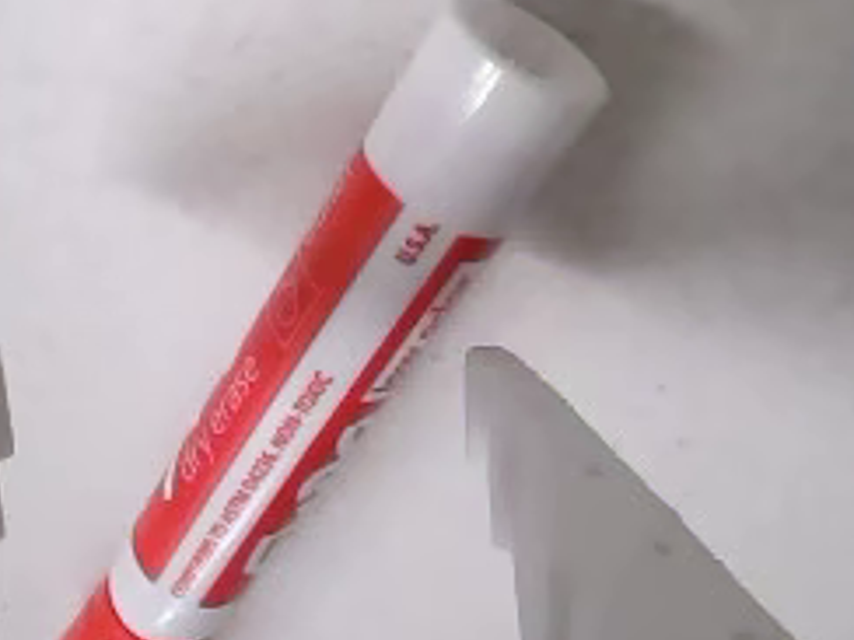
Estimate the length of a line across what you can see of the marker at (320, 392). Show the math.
True size ~ 1.7 cm
Endpoints: (246, 339), (362, 422)
Size in the image = sqrt((362 - 246)**2 + (422 - 339)**2) = 143 px
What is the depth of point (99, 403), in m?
0.18
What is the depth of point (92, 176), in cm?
15.8
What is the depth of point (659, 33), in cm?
13.8
